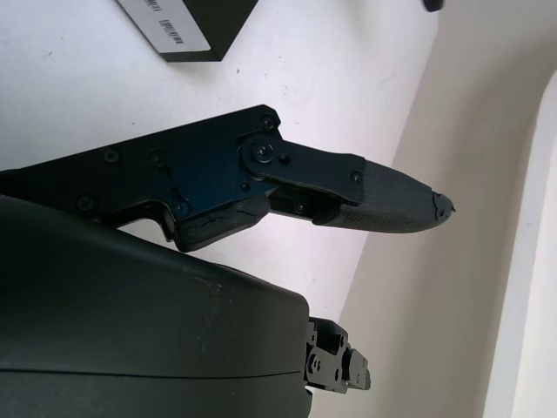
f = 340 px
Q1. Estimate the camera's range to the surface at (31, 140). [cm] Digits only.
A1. 14.9

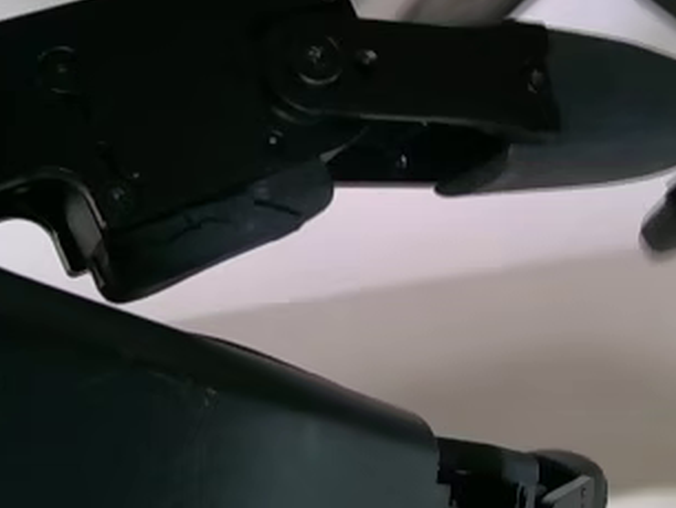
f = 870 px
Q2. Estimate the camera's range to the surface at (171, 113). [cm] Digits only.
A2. 8.2

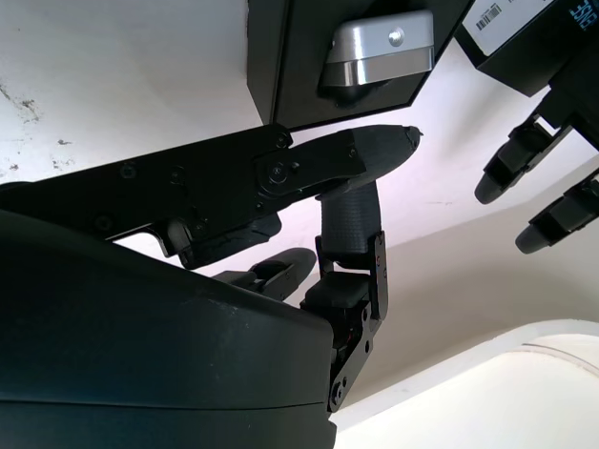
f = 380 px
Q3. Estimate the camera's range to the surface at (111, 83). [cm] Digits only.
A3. 17.9

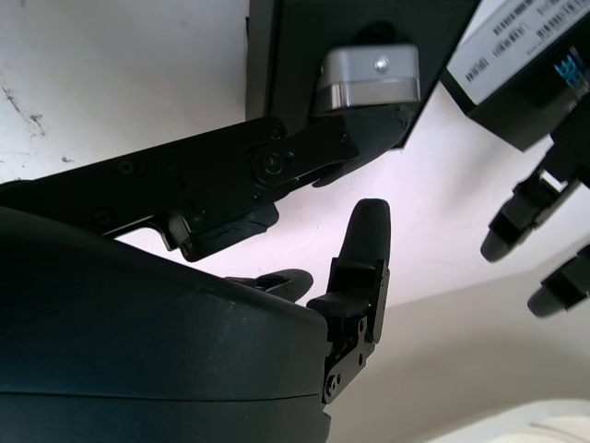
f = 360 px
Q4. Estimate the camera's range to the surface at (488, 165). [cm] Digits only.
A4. 36.2

